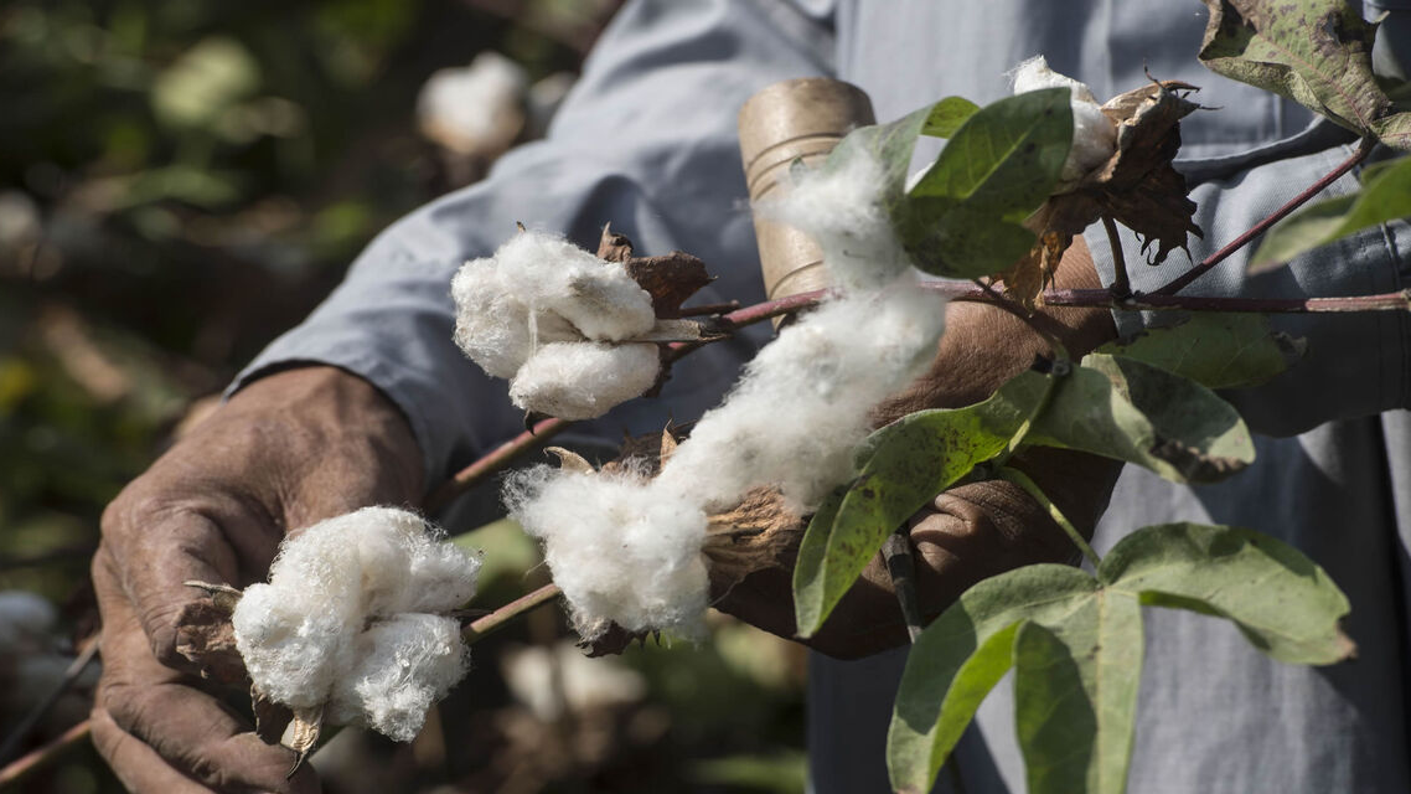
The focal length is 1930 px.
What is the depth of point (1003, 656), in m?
0.466
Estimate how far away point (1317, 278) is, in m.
0.644
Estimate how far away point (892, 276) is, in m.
0.486
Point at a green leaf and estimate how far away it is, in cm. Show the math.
Position in the image: (1239, 587)
Edge pixels: (1117, 546), (1353, 644)
Apparent span = √((1353 − 1117)² + (644 − 546)²) = 256 px
Physical span ≈ 6.1 cm
Distance from the camera = focal length × physical span ÷ apparent span = 1930 × 6.1 ÷ 256 = 46.0 cm
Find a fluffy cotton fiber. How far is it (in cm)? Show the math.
Position in the image: (751, 429)
Edge pixels: (575, 625), (904, 253)
Apparent span = √((904 − 575)² + (625 − 253)²) = 497 px
Physical span ≈ 12.9 cm
Distance from the camera = focal length × physical span ÷ apparent span = 1930 × 12.9 ÷ 497 = 50.1 cm
